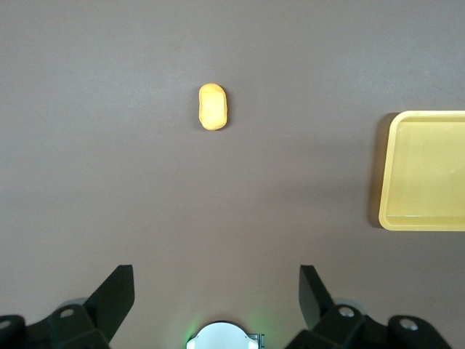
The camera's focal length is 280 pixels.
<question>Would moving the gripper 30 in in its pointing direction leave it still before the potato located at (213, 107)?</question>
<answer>No.</answer>
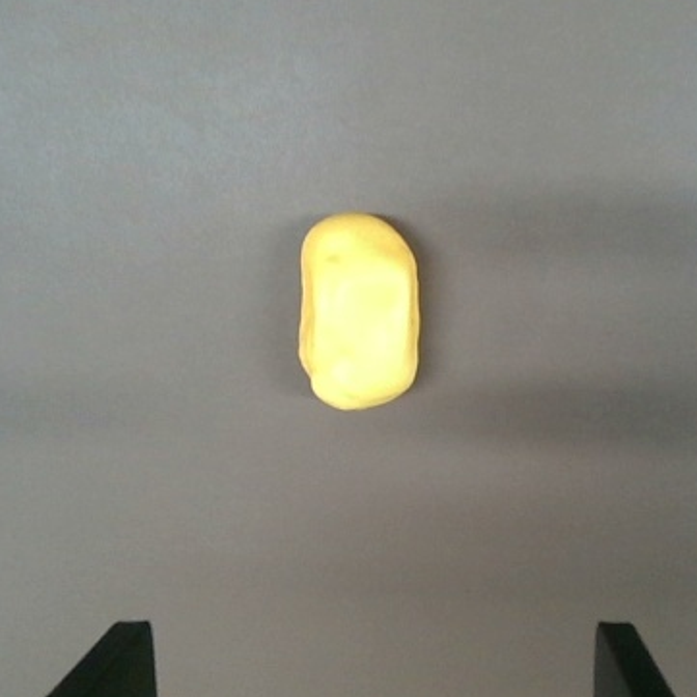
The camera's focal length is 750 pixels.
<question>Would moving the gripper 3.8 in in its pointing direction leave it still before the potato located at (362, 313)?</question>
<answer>Yes.</answer>
